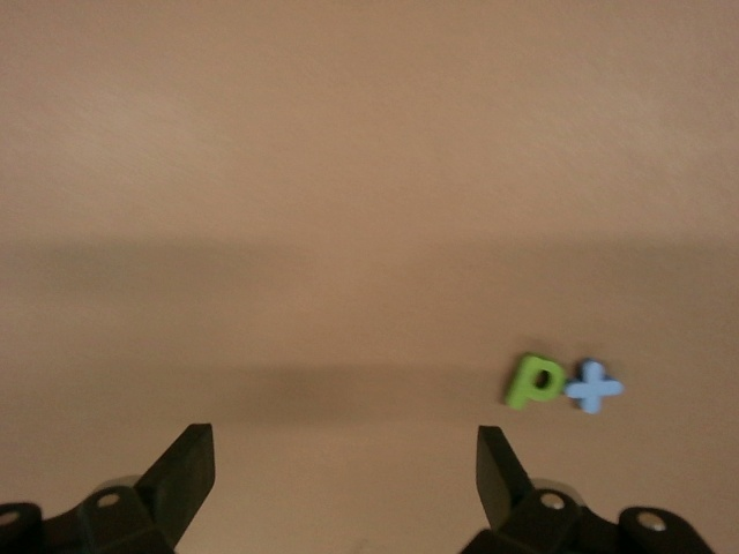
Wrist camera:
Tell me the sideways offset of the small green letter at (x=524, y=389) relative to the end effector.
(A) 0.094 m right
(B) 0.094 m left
(A) 0.094 m right
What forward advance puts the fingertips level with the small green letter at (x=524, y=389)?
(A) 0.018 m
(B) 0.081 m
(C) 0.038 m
(B) 0.081 m
